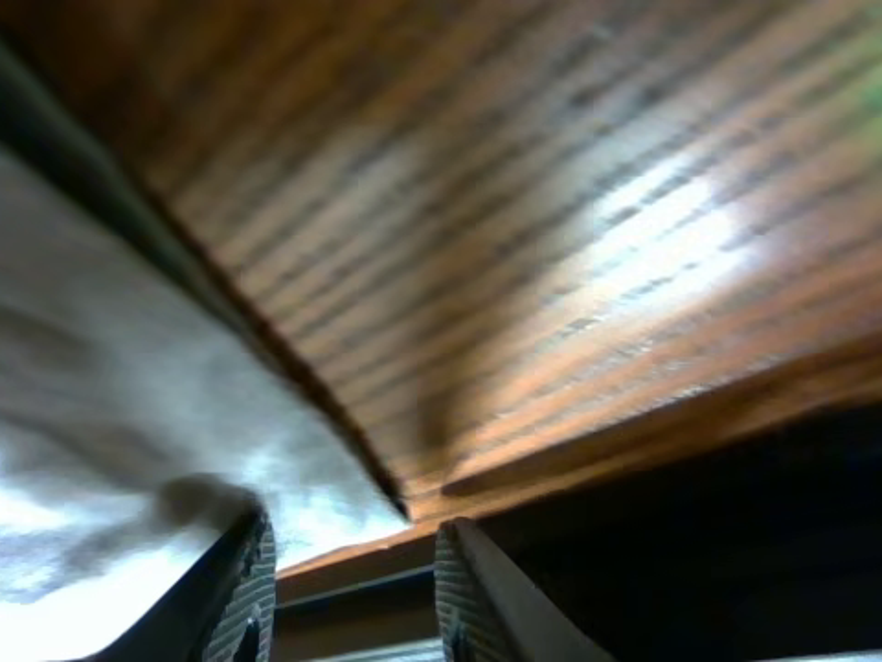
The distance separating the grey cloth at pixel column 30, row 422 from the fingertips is 2 inches.
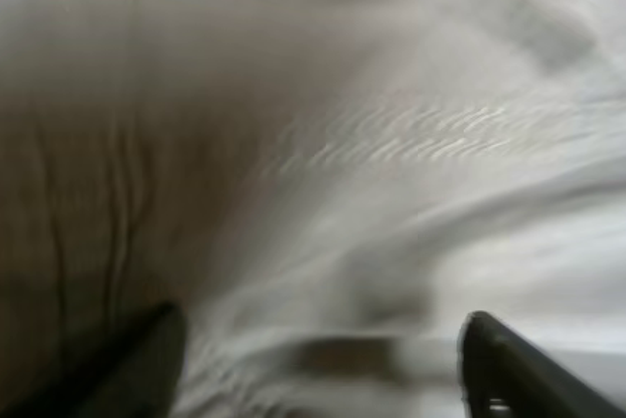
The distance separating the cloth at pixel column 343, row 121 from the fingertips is 2 inches.
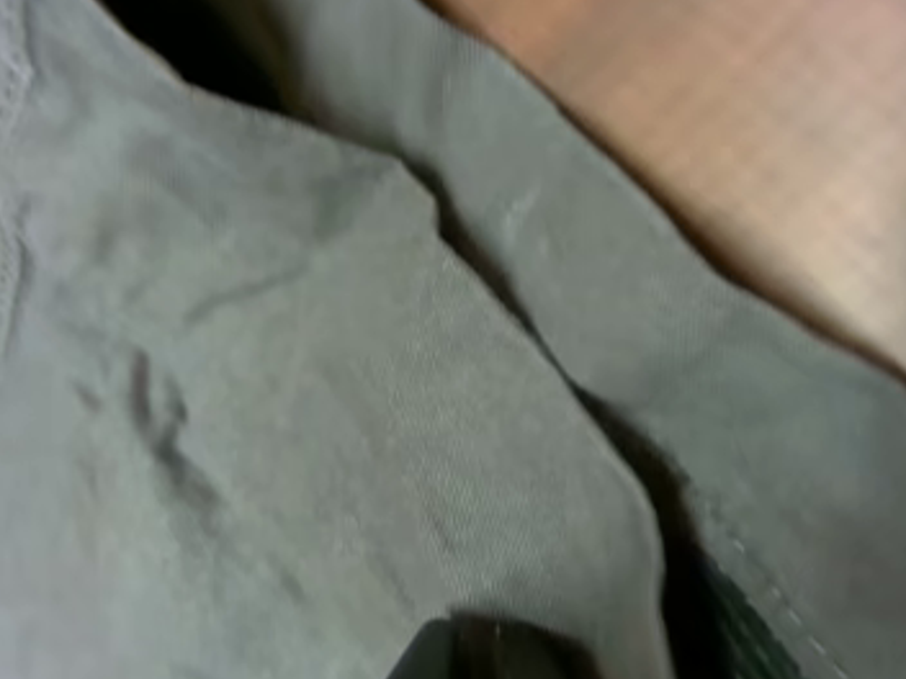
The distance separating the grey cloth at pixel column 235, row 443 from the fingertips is 2 inches.
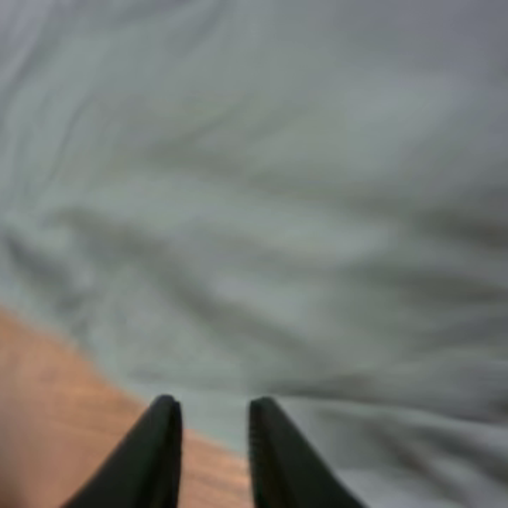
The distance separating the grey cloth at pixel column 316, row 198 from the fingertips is 5 inches.
